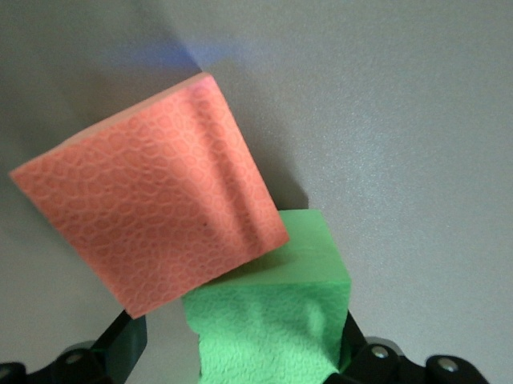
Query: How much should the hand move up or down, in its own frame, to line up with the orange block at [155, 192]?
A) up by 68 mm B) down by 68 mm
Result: A
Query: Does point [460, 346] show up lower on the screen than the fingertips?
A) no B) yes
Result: B
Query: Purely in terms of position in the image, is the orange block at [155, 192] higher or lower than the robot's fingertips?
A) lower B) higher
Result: B
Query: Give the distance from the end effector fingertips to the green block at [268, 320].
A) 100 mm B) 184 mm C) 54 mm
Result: C
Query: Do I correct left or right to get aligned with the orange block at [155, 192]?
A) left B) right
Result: A
